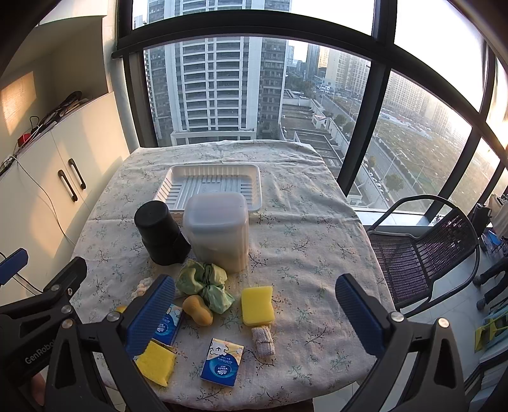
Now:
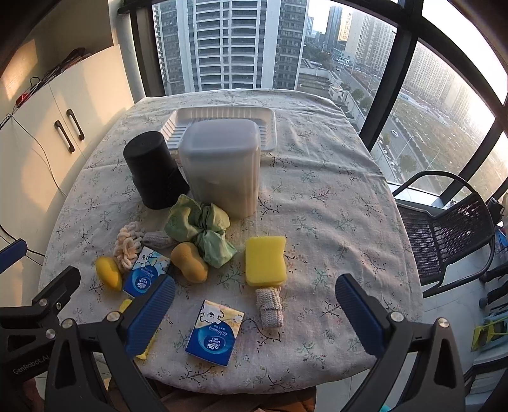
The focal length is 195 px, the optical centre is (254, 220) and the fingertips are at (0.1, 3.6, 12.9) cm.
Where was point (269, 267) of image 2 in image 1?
[260, 311]
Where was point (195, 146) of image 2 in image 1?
[196, 221]
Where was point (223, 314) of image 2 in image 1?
[228, 348]
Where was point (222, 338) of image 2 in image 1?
[228, 365]
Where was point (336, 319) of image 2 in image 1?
[318, 346]
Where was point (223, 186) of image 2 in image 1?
[221, 251]
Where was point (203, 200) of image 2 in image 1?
[205, 260]
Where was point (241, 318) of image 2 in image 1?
[242, 350]
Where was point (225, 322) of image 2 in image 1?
[229, 354]
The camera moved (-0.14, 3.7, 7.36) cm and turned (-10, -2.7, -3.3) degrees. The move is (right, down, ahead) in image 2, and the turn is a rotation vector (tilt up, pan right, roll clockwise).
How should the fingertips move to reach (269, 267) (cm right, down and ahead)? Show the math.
In image 1: (260, 311)
Lens distortion: small
Without the rotation = (260, 311) rotated by (10, 2.7, 3.3) degrees = (265, 273)
Parallax in y = 273 - 267 = 6 px, too small to triangulate
Depth ≈ 24.3 cm
Right of the camera ≈ 1.9 cm
Down from the camera ≈ 6.1 cm
Offset = (right, down, depth) - fingertips = (1.9, 6.1, 24.3) - (0.1, 3.6, 12.9) = (1.8, 2.5, 11.4) cm
If I closed now, would that point be between the fingertips? no
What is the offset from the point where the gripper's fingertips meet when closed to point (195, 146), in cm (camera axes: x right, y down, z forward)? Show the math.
In image 1: (196, 221)
Lens distortion: too large to triangulate
Depth ≈ 21.9 cm
Right of the camera ≈ -7.2 cm
Down from the camera ≈ -9.0 cm
Offset = (right, down, depth) - fingertips = (-7.2, -9.0, 21.9) - (0.1, 3.6, 12.9) = (-7.3, -12.6, 9.0) cm
If I closed now, would that point be between the fingertips? no
